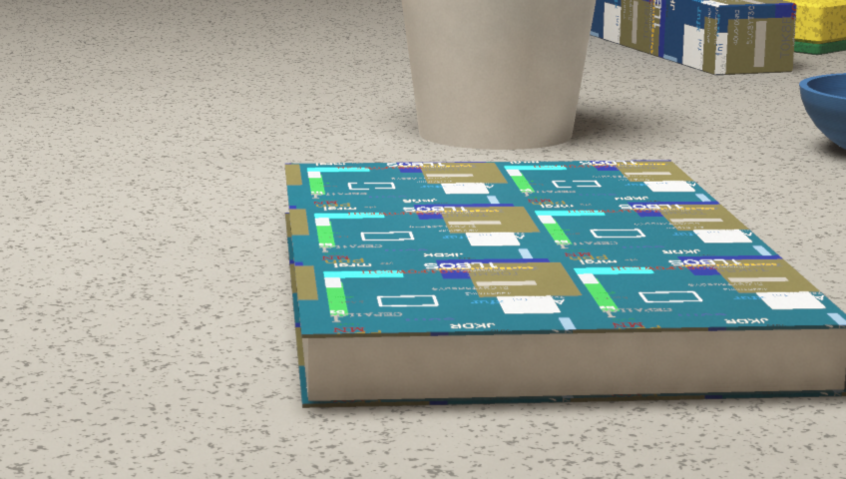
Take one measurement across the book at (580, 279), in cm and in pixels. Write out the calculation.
True span ≈ 13.1 cm
Edge pixels: (292, 285), (801, 275)
Span in pixels = √((801 - 292)² + (285 - 275)²) = 509 px
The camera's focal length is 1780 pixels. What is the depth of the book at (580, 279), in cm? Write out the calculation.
Distance = focal length × true span / span in pixels = 1780 × 13.1 / 509 = 45.8 cm
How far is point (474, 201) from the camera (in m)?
0.536
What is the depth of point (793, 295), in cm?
43.9
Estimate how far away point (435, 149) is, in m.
0.704
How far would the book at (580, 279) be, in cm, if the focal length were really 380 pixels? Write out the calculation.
Distance = focal length × true span / span in pixels = 380 × 13.1 / 509 = 9.8 cm
